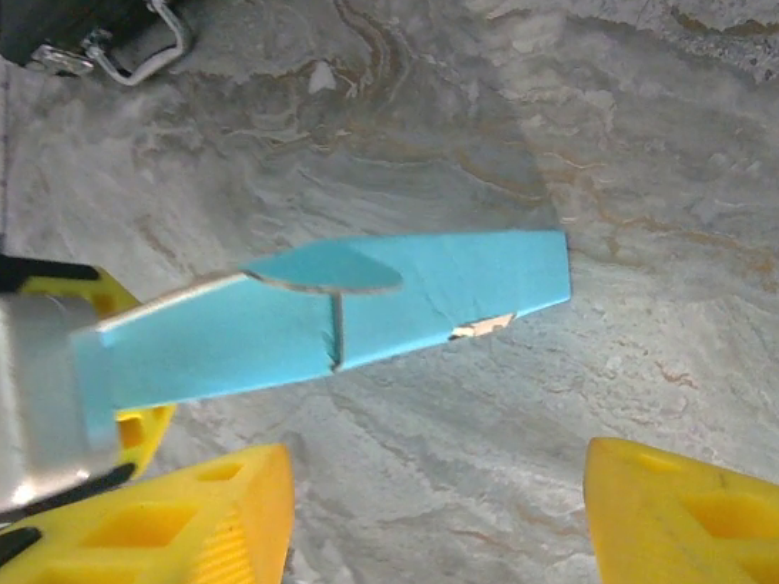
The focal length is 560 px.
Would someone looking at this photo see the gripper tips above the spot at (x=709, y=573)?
Yes.

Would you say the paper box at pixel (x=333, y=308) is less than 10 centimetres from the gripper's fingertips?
Yes.

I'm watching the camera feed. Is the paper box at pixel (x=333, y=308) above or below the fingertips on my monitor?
Above.

